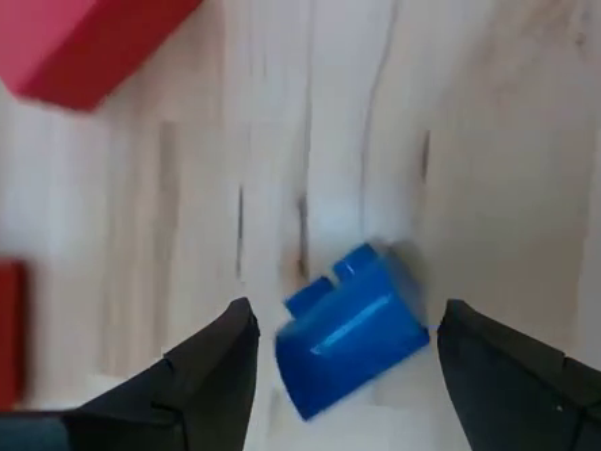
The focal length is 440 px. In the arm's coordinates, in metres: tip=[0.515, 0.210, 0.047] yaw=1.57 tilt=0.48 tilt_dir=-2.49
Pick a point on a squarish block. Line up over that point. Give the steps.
Squarish block: at (349, 329)
Spot straight below the gripper: (346, 324)
Offset right in the picture ≈ 0.002 m
Offset up in the picture ≈ -0.001 m
Picture right, in the arm's axes = (cos(yaw), sin(yaw)) = (cos(1.57), sin(1.57)) = (0.001, 1.000)
Picture up, in the arm's axes = (-sin(yaw), cos(yaw)) = (-1.000, 0.001)
Move = offset right · picture right + offset up · picture up = 0.002 · (0.001, 1.000) + (-0.001) · (-1.000, 0.001) = (0.001, 0.002) m
New position = tip + move = (0.515, 0.210) + (0.001, 0.002) = (0.516, 0.212) m
Distance to move = √(0.001² + 0.002²) = 0.002 m
Lined up already (within 0.02 m)? 0.002 < 0.02, so yes
